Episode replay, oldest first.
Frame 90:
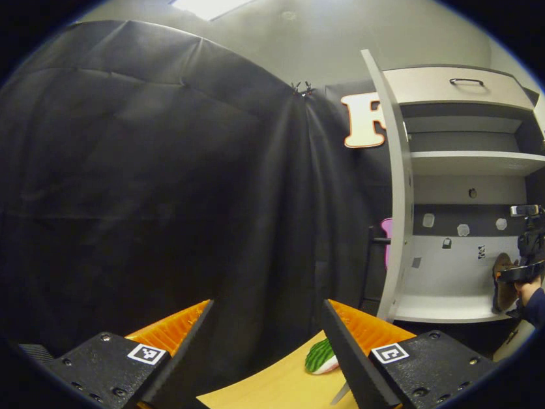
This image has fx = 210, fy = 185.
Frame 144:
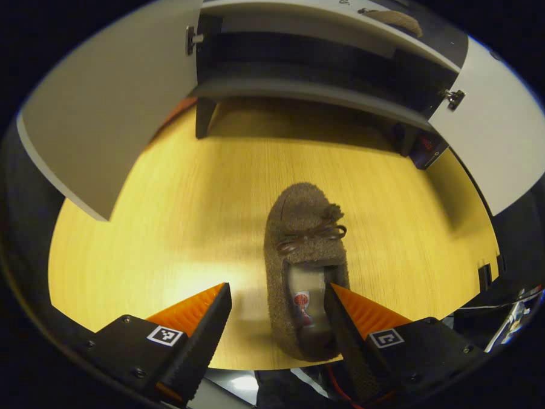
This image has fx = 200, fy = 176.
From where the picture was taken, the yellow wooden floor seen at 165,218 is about 235 millimeters away.
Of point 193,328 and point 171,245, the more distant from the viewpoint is point 171,245.
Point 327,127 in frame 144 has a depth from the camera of 385 millimeters.
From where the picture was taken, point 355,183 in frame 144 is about 309 millimeters away.
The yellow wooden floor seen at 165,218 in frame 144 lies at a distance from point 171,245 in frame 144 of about 45 millimeters.
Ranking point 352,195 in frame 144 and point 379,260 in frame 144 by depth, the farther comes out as point 352,195 in frame 144.
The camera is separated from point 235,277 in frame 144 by 207 millimeters.
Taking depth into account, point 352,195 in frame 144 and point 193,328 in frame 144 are 290 millimeters apart.
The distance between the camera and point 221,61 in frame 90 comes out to 577 millimeters.
